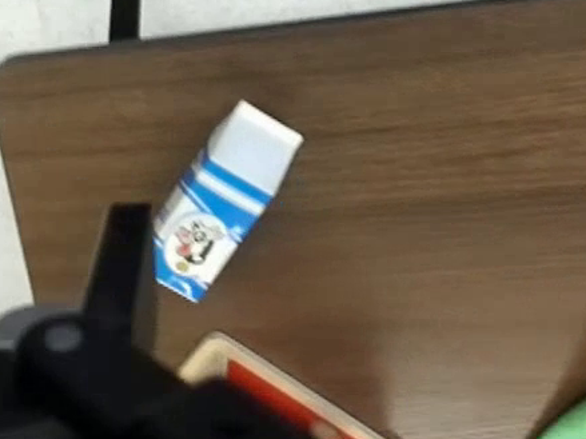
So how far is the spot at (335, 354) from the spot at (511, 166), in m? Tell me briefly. The distance from the spot at (335, 354) to the spot at (511, 166) is 0.159 m.
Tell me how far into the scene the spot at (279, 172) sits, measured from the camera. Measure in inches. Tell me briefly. Seen from the camera, the spot at (279, 172) lies at a depth of 20.6 in.
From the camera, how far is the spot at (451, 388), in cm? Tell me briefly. In this image, the depth of the spot at (451, 388) is roughly 62.7 cm.
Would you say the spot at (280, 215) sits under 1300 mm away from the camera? Yes
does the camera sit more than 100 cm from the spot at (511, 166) No
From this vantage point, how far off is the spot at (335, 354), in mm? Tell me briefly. From the lens, the spot at (335, 354) is about 612 mm away.
